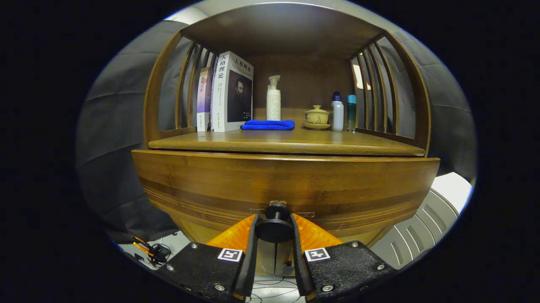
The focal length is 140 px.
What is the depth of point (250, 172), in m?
0.161
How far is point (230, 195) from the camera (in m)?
0.175
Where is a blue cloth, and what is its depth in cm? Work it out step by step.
Position in the image: (254, 124)
Endpoints: (243, 125), (294, 125)
Apparent span = 294 - 243 = 51 px
True span ≈ 14.1 cm
Distance = focal length × true span / apparent span = 140 × 14.1 / 51 = 38.7 cm
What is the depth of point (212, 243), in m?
0.079
